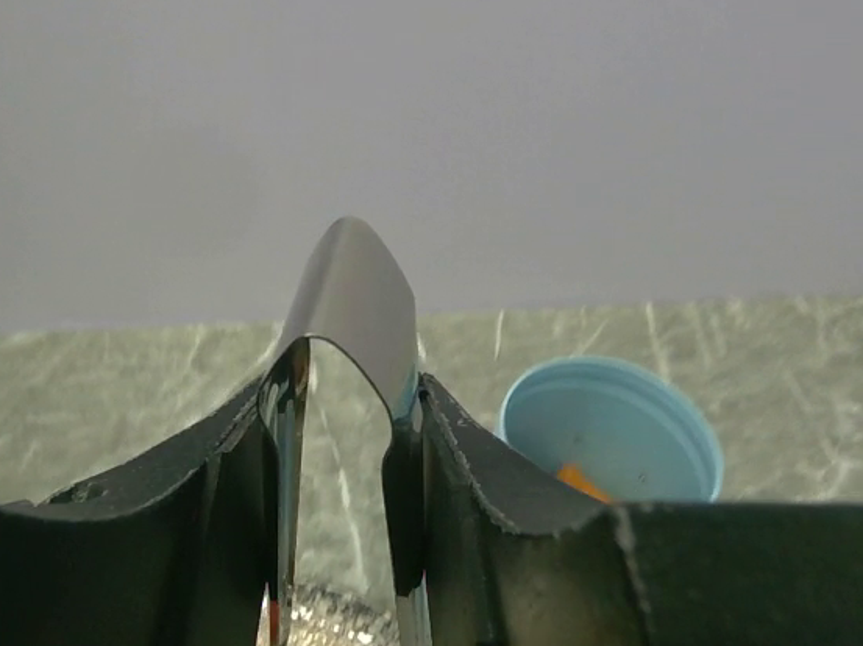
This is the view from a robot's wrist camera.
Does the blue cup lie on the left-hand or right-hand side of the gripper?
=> right
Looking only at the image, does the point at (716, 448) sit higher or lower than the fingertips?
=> lower
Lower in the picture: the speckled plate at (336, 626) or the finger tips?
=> the speckled plate at (336, 626)
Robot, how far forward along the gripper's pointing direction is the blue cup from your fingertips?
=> 9.8 cm
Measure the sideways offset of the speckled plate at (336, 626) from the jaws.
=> left 1.6 cm
